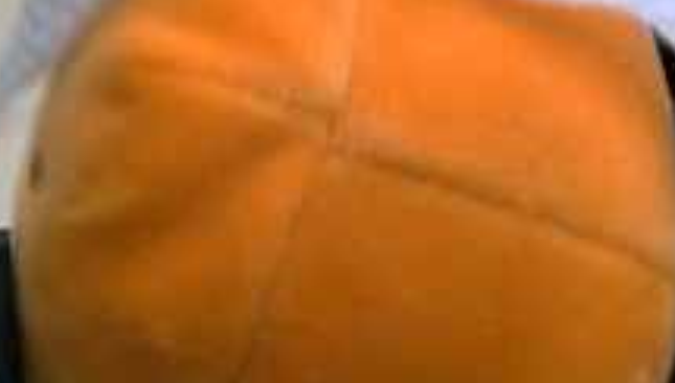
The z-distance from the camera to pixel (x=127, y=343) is 65mm.
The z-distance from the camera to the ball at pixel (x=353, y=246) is 62mm.
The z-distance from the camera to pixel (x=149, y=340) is 64mm.
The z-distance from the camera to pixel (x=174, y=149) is 62mm.
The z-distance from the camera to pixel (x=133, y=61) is 63mm.
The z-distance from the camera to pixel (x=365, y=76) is 62mm.
